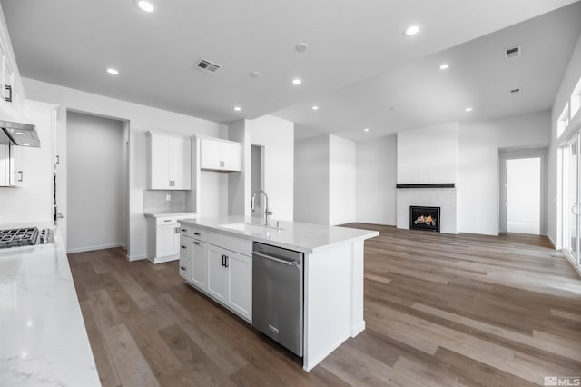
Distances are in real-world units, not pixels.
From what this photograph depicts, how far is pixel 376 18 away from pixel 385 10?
0.38ft

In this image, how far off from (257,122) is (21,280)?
5.31m

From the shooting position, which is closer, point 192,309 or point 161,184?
point 192,309

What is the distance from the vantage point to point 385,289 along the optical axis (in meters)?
3.14

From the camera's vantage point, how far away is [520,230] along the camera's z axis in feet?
23.3

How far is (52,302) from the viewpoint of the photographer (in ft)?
2.81

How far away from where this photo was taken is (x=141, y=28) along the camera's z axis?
2465 mm

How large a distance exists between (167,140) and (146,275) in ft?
7.70

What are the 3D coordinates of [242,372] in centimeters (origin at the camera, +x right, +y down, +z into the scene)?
(-32, 122, 172)

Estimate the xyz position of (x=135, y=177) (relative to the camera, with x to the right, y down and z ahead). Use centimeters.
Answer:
(-277, -28, 454)

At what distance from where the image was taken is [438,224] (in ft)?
23.9

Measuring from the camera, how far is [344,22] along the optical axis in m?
2.36

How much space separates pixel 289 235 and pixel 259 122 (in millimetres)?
4467

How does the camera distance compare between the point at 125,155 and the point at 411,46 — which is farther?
the point at 125,155

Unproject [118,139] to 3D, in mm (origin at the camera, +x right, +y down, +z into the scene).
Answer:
(-3651, -1146, 5379)

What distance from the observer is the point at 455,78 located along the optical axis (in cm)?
430

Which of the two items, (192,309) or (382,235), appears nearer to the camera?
(192,309)

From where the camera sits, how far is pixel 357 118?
21.7 ft

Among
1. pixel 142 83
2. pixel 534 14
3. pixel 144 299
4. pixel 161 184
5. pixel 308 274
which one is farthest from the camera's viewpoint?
pixel 161 184

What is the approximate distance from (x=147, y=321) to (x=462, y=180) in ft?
26.5

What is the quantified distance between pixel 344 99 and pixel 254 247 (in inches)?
168

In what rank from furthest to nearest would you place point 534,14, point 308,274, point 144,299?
1. point 144,299
2. point 534,14
3. point 308,274

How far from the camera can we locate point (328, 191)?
838 centimetres
